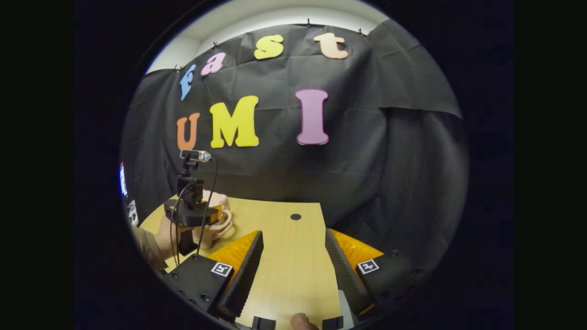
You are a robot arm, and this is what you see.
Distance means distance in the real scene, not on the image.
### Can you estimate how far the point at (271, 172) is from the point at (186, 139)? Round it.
70 cm

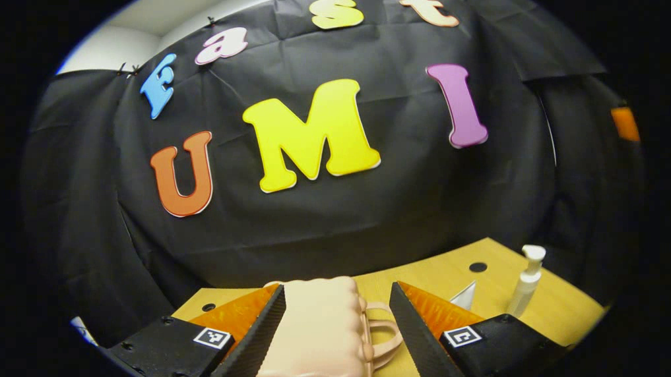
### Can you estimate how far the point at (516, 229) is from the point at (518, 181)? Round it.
21 cm

